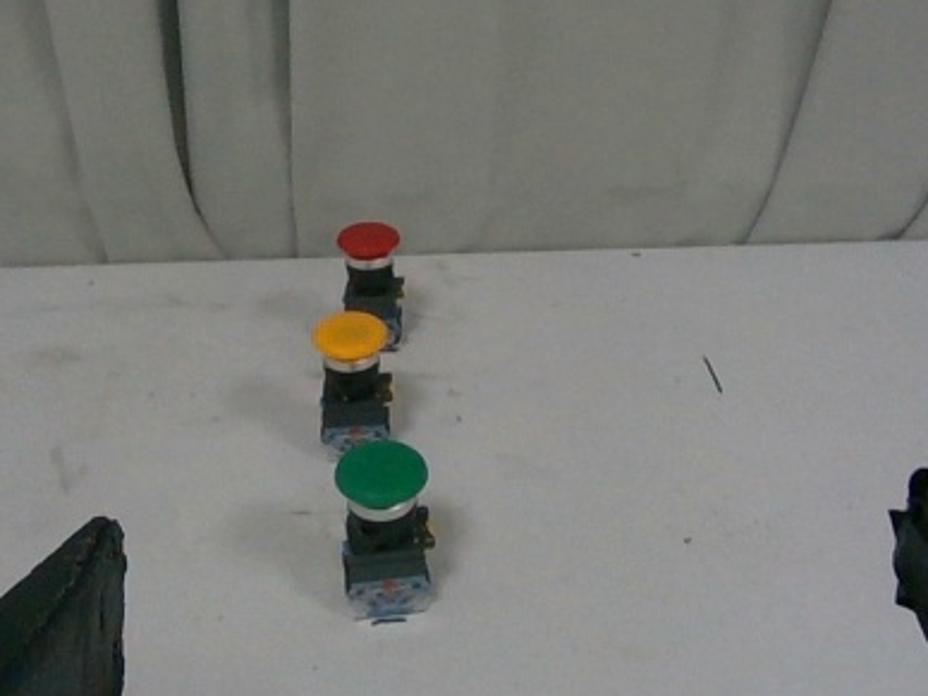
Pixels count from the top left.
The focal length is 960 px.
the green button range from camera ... 393 millimeters
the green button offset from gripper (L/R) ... 17 millimeters to the left
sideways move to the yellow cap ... 36 millimeters to the left
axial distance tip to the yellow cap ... 335 millimeters
